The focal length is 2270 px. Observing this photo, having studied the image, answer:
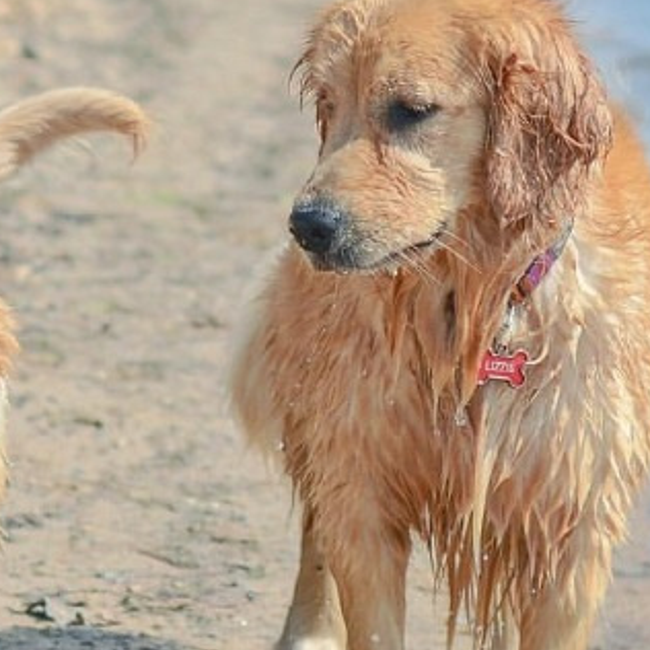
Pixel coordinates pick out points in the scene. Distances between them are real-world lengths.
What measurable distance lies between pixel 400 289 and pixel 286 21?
8679 millimetres

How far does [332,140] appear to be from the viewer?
15.6ft

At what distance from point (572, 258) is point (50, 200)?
5001 mm

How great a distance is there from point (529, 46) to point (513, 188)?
288 millimetres

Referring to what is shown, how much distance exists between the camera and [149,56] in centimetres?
1201

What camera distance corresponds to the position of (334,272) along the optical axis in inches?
187

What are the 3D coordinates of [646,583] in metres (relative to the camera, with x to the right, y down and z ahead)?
(0.95, 0.76, 6.75)

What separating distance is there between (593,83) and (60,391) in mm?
3352

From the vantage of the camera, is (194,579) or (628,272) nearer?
(628,272)

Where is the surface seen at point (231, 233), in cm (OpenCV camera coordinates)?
(-38, -37, 925)

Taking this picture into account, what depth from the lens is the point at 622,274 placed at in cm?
488

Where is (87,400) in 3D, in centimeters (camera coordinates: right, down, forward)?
(-80, 25, 757)

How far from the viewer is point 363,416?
4.98 meters

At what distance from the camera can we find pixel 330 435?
5.03 metres

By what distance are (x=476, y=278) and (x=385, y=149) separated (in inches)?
13.4

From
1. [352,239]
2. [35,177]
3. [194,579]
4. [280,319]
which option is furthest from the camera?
[35,177]

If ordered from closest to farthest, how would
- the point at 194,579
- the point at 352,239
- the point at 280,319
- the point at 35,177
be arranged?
the point at 352,239 → the point at 280,319 → the point at 194,579 → the point at 35,177

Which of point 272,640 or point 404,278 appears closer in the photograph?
point 404,278

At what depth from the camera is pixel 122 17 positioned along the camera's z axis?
12.8 metres

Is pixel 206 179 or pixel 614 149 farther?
pixel 206 179

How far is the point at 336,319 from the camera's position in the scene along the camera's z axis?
16.5ft

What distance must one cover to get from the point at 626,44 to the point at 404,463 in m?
8.43

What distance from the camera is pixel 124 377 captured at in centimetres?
778
